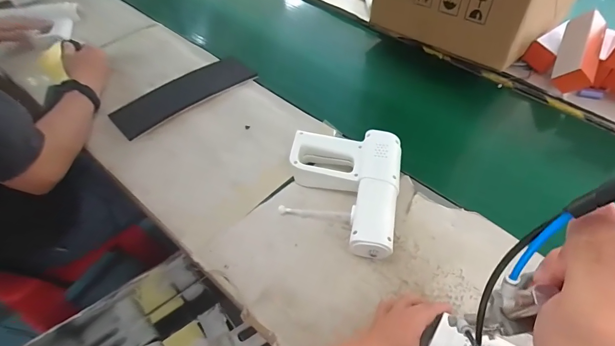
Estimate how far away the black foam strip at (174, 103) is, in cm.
71.1
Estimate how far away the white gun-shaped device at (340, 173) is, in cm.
54.6
